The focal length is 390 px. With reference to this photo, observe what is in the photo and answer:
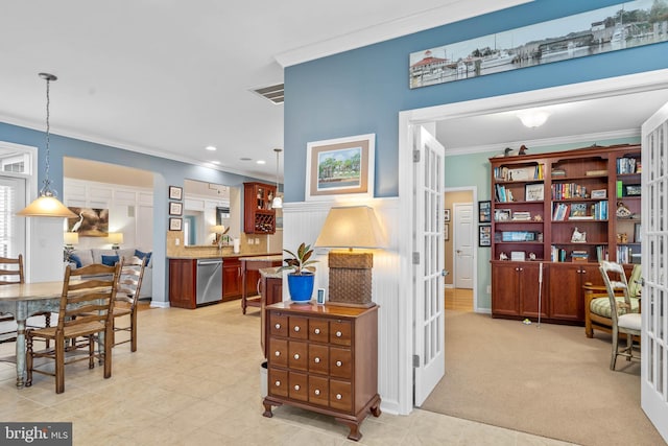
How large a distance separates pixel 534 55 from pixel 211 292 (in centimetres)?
606

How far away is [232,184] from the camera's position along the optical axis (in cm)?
828

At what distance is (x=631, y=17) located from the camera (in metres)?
2.05

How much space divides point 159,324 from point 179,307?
52.0 inches

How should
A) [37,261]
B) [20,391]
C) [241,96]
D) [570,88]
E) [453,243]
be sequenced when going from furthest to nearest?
[453,243], [37,261], [241,96], [20,391], [570,88]

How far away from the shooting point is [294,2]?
242cm

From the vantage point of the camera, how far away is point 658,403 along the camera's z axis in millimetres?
2420

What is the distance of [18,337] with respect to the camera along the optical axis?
3.09 metres

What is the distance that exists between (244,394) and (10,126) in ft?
14.3

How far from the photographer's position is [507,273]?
562 cm

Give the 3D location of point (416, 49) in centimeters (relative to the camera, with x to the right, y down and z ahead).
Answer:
(56, -118, 265)

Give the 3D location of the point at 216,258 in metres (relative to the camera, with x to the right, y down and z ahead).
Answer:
(-2.09, 0.63, 6.94)

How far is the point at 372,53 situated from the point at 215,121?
8.86 feet

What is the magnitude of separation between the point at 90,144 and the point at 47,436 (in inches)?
169

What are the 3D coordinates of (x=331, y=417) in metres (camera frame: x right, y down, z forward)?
(-0.02, 1.29, 2.59)

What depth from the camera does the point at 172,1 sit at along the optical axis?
240 cm

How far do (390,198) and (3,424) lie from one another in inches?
114

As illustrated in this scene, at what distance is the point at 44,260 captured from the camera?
4934mm

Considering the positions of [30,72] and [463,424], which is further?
[30,72]

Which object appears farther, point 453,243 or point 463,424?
point 453,243

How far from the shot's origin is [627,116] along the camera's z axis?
4645 mm

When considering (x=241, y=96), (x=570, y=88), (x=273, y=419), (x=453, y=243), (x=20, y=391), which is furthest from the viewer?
(x=453, y=243)
